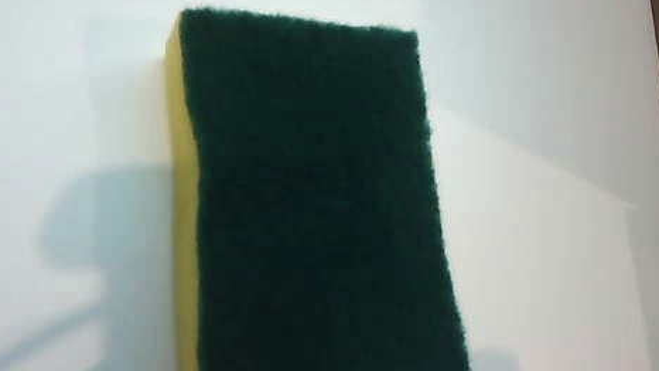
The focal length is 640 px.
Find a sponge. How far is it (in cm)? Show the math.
Position in the image: (314, 296)
Endpoints: (174, 224), (438, 205)
Span in pixels = sqrt((438 - 174)^2 + (224 - 205)^2) = 265 px
True span: about 7.1 cm
Distance = focal length * true span / span in pixels = 640 * 7.1 / 265 = 17.1 cm
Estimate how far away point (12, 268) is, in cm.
15.2
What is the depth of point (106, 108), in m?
0.172
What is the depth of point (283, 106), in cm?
16.7
